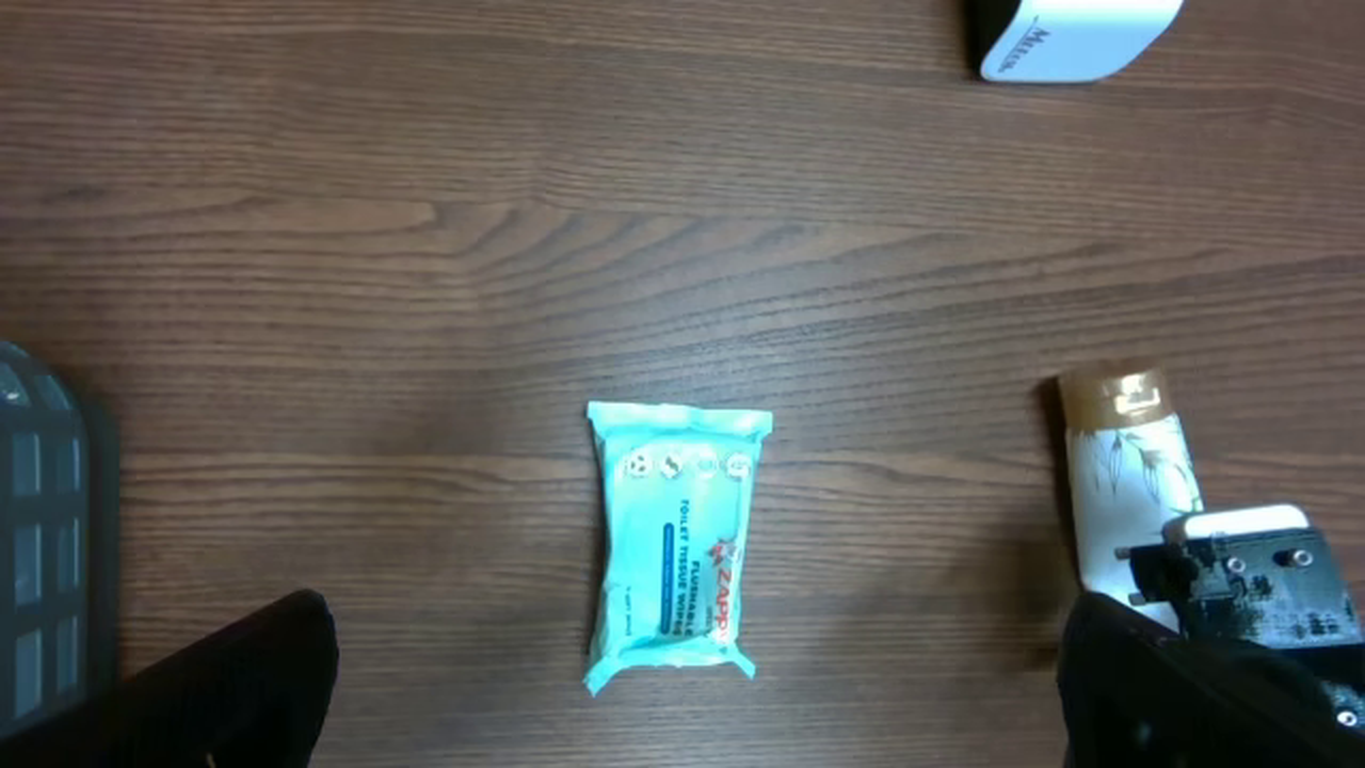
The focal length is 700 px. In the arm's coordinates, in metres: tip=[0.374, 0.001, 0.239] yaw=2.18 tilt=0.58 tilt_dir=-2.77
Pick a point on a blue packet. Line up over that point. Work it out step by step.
Blue packet: at (675, 449)
Spot straight below the gripper: (608, 513)
Gap right in the image ~ 0.031 m
Gap up in the image ~ 0.030 m
Image right, in the arm's axes = (cos(yaw), sin(yaw)) = (cos(2.18), sin(2.18)) = (-0.572, 0.820)
Image up, in the arm's axes = (-sin(yaw), cos(yaw)) = (-0.820, -0.572)
Move = gap right * image right + gap up * image up = 0.031 * (-0.572, 0.820) + 0.030 * (-0.820, -0.572) = (-0.042, 0.008) m
Goal = tip + move = (0.374, 0.001) + (-0.042, 0.008) = (0.332, 0.009) m
Distance to move = sqrt((-0.042)**2 + 0.008**2) = 0.043 m
Lined up before moving (within 0.02 m)? 0.043 >= 0.02, so no
